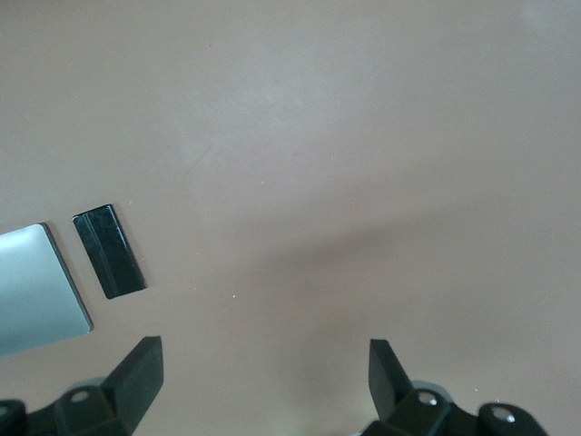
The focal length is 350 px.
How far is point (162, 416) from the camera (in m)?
0.67
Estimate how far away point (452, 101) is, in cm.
53.5
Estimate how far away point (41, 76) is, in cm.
55.4
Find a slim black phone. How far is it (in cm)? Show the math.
Position in the image: (110, 252)
Endpoints: (90, 209), (127, 293)
Apparent size = √((127 - 90)² + (293 - 209)²) = 92 px
True size ≈ 16.0 cm
Depth = focal length × true size / apparent size = 350 × 16.0 / 92 = 60.9 cm
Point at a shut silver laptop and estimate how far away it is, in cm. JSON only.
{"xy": [36, 291], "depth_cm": 62.3}
